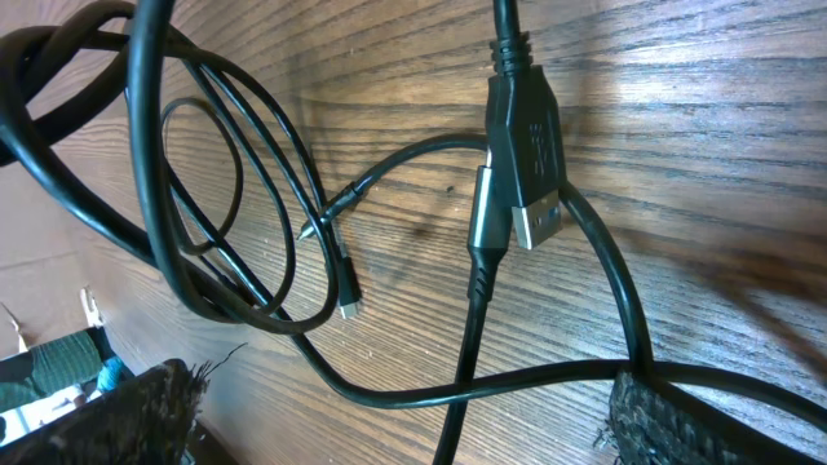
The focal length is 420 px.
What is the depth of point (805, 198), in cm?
9.1
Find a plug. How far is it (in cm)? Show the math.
Pixel: (523, 131)
Edge pixels: (511, 36), (538, 242)
Apparent size = sqrt((538 - 511)^2 + (242 - 36)^2) = 208 px
Real size: about 4.4 cm
Depth = focal length * real size / apparent size = 420 * 4.4 / 208 = 8.9 cm
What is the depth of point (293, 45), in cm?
18.9
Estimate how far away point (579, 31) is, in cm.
11.1
